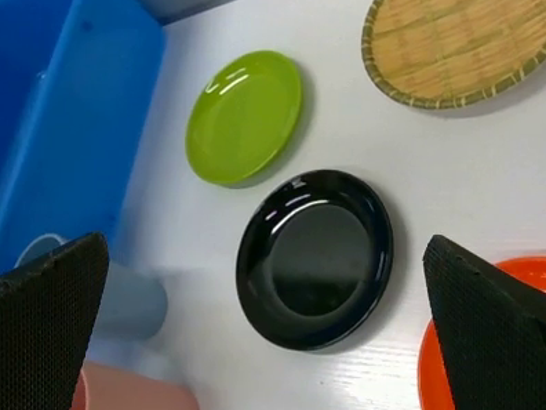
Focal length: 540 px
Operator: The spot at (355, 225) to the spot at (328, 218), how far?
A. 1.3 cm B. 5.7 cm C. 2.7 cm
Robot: C
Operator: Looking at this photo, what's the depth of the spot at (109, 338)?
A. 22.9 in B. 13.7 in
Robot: A
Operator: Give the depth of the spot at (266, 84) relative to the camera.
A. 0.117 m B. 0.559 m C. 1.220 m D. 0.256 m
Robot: B
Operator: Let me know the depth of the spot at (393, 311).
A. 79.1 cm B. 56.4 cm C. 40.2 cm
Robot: C
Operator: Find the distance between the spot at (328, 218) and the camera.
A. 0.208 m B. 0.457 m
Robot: B
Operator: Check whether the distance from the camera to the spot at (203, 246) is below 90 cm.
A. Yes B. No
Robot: A
